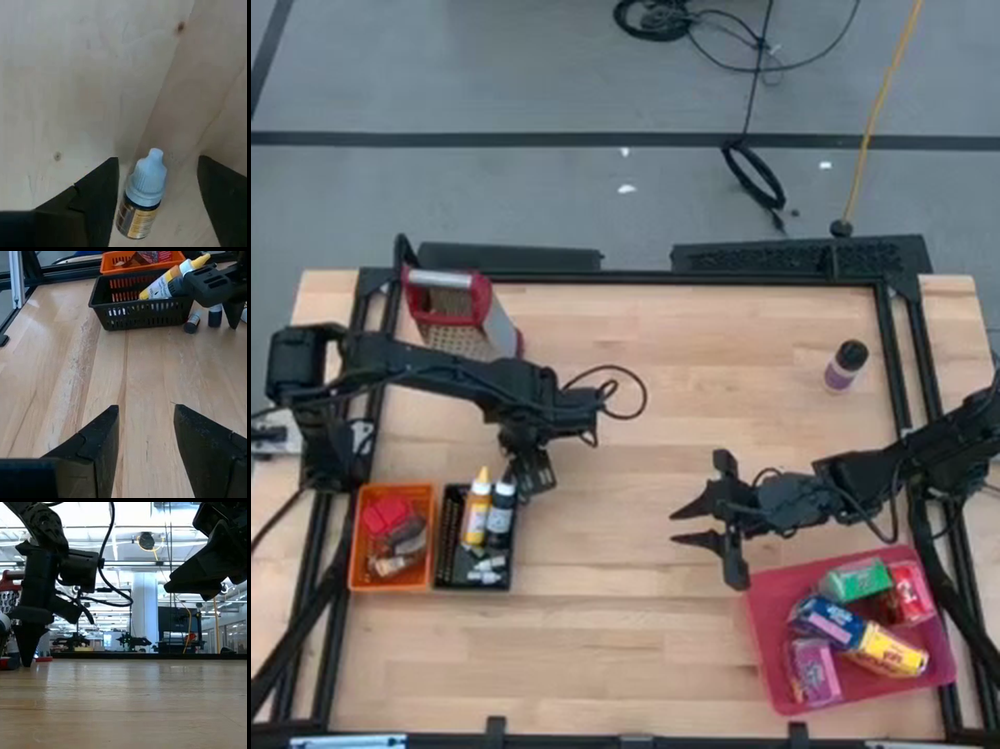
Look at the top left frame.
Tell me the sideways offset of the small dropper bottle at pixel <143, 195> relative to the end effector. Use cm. Compared with the fingertips, the small dropper bottle at pixel <143, 195> sits off to the side by 0.7 centimetres left.
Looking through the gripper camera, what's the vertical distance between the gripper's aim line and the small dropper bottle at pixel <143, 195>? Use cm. The up/down move of the end effector in its own frame that lines it up with the small dropper bottle at pixel <143, 195> is 0.3 centimetres down.
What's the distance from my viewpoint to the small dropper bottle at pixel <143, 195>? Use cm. From the viewpoint of this photo, the small dropper bottle at pixel <143, 195> is 9.2 centimetres away.
